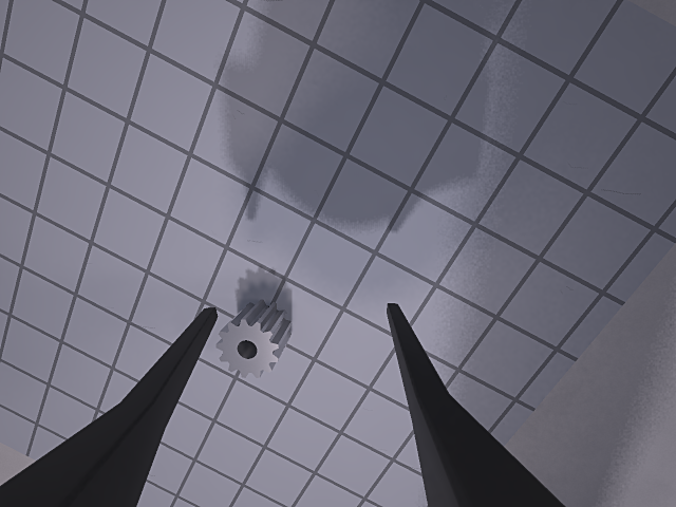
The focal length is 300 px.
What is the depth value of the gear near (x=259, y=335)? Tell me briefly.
Roughly 13.2 cm from the viewpoint.

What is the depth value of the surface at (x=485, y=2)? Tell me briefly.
Roughly 11.7 cm from the viewpoint.

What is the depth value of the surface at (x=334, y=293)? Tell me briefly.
Roughly 14.9 cm from the viewpoint.

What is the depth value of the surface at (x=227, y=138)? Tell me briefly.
Roughly 13.8 cm from the viewpoint.

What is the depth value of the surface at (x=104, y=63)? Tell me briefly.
Roughly 13.6 cm from the viewpoint.

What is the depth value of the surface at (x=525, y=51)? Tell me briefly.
Roughly 11.9 cm from the viewpoint.

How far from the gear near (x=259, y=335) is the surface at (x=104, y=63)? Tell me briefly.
Roughly 14.2 cm.

